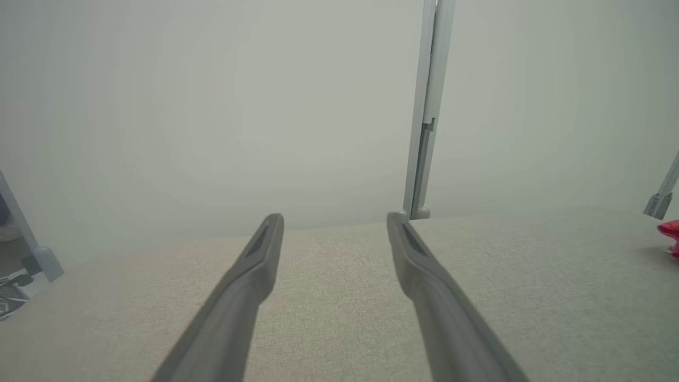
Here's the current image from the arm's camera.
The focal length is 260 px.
Prompt: How far does the camera sit from the spot at pixel (331, 116)? Use cm. Reply in plain English.
Response: As far as I can tell, the spot at pixel (331, 116) is 63 centimeters from the camera.

Prompt: How far does the camera sit from the spot at pixel (553, 321)? Use cm. Reply in plain English.
Response: As far as I can tell, the spot at pixel (553, 321) is 25 centimeters from the camera.

Prompt: How far does the camera sit from the spot at pixel (279, 195)? Use cm. Reply in plain English.
Response: As far as I can tell, the spot at pixel (279, 195) is 69 centimeters from the camera.

